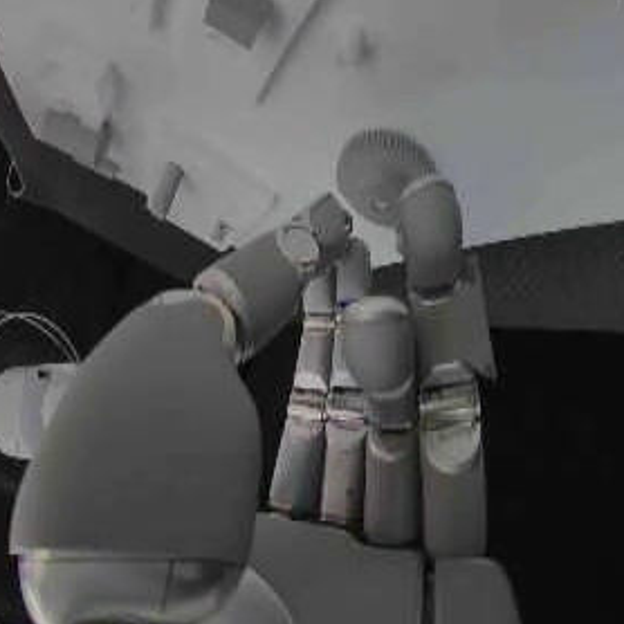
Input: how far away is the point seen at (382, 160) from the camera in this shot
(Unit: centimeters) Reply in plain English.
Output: It's roughly 16 cm from the lens.
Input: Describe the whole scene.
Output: A grey robotic hand with jointed fingers fills the lower part of a mostly colourless view. A round object with a ridged edge is near one fingertip. Beyond it is a pale table with several blurry items on it, and the area below the table is dark.
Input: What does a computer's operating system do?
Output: It manages the computer's hardware and lets other programs run.
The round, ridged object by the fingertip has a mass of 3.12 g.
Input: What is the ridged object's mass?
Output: 3.12 g
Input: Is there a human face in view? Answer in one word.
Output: No
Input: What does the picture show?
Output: A robotic hand reaches toward a pale table, with a round, ridged object by its fingertips.
